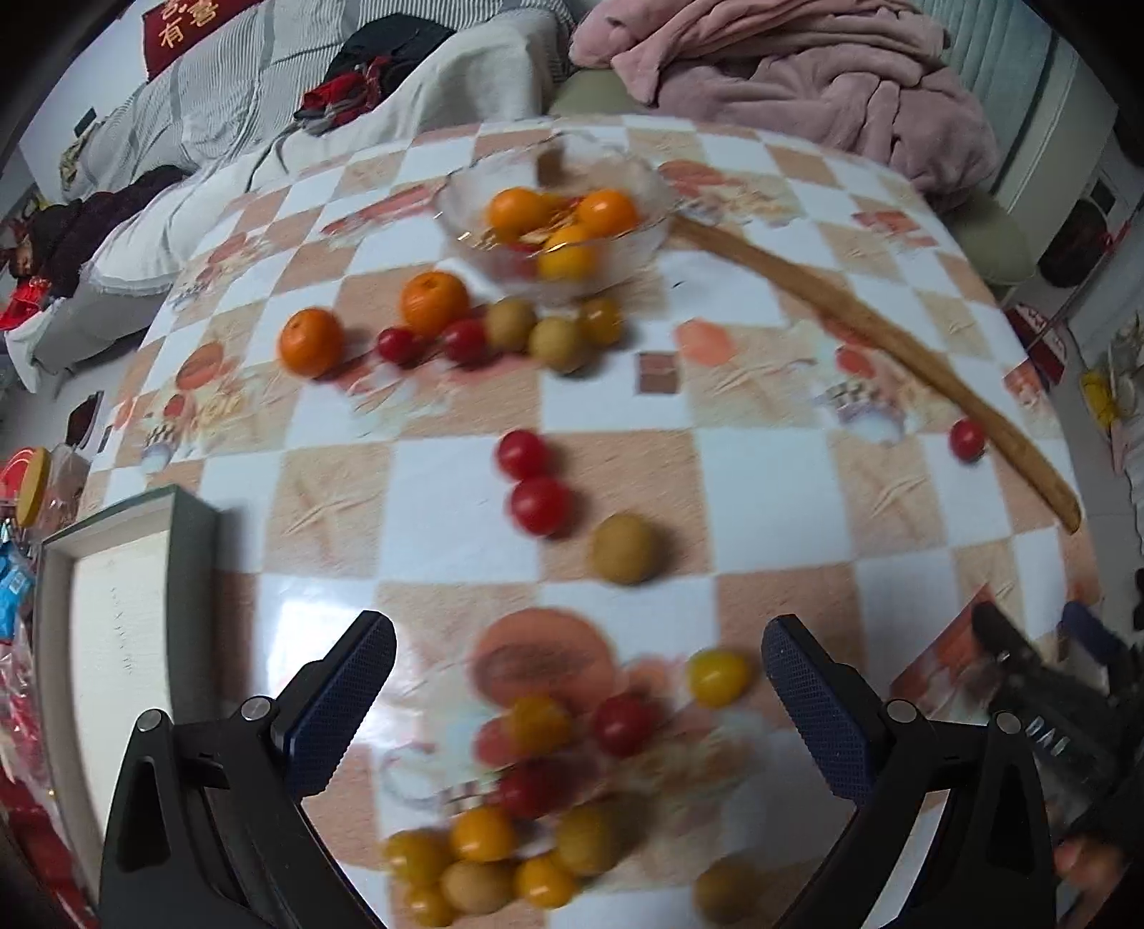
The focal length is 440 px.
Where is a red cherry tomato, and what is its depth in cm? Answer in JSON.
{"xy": [538, 501], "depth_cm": 15.6}
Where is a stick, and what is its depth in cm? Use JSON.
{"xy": [931, 369], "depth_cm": 19.0}
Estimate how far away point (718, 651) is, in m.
0.140
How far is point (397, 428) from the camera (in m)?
0.191
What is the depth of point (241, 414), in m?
0.200
